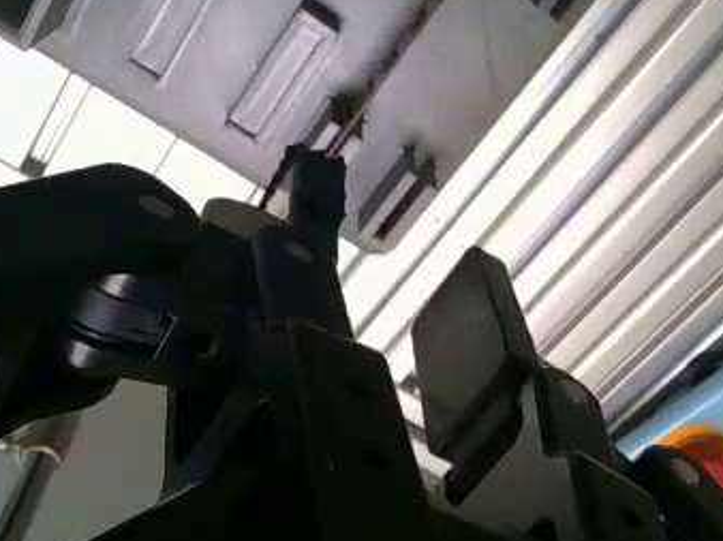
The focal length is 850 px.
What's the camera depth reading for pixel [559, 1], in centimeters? 29.5 centimetres
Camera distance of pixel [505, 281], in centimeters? 14.2 centimetres
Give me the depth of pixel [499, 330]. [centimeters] 12.8 centimetres
